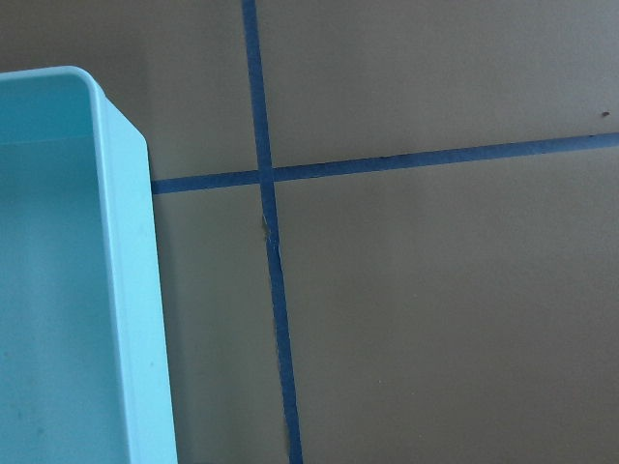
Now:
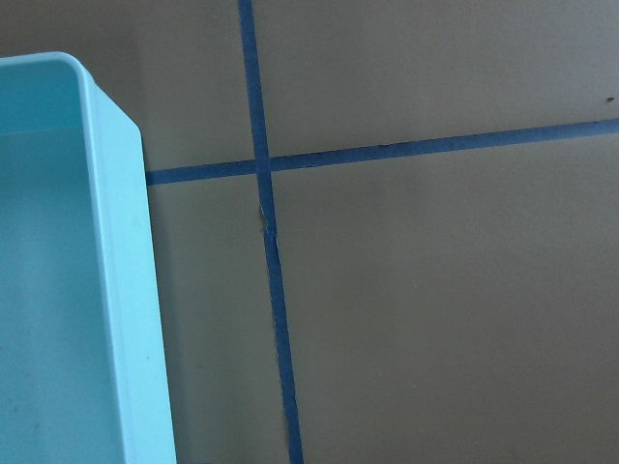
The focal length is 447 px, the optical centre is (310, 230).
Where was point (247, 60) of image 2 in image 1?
[251, 73]
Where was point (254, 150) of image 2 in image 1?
[258, 160]
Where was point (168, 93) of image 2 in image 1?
[174, 104]
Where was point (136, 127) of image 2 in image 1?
[143, 137]
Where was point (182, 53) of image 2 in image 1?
[188, 66]
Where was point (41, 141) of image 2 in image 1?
[48, 150]
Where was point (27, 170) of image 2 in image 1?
[35, 179]
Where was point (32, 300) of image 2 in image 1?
[37, 306]
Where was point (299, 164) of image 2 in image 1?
[301, 175]
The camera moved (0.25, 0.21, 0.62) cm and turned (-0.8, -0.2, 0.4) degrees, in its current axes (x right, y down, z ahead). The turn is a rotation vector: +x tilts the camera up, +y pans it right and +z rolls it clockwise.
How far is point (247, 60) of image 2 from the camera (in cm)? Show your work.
Same point in image 1: (251, 73)
Lens distortion: small
Without the rotation = (251, 73) rotated by (0.8, 0.2, -0.4) degrees = (251, 66)
Disparity in y = 66 - 60 = 6 px, too small to triangulate
Estimated depth ≈ 32.2 cm
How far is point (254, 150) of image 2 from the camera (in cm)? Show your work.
Same point in image 1: (258, 160)
Lens distortion: small
Without the rotation = (258, 160) rotated by (0.8, 0.2, -0.4) degrees = (259, 154)
Disparity in x = 259 - 254 = 5 px, too small to triangulate
Estimated depth ≈ 32.3 cm
